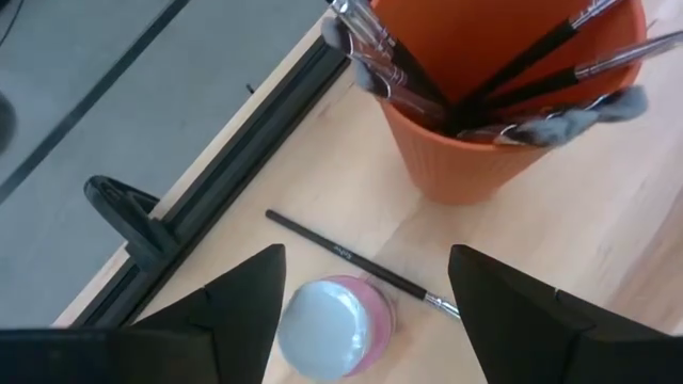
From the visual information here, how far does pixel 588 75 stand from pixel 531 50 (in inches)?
1.11

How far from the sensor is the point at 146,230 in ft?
0.657

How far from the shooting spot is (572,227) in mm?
182

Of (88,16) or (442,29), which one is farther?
(88,16)

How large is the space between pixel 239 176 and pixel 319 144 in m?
0.056

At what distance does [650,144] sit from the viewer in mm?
186

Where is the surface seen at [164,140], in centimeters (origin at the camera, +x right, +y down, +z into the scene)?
(-70.2, -21.7, 135.0)

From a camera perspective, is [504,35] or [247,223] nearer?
[504,35]

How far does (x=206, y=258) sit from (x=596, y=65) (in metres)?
0.214

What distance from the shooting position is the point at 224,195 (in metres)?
0.221

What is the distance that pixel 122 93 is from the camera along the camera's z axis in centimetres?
147.3

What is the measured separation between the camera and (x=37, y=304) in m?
1.245

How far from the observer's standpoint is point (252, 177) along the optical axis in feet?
0.745

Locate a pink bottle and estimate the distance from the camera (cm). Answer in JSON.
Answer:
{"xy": [328, 341], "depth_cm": 9.3}

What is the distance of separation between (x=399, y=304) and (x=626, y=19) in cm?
15.1

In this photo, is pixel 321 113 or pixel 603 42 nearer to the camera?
pixel 603 42

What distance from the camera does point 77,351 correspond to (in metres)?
0.035

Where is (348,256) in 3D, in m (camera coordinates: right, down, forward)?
(0.003, 0.035, 0.198)
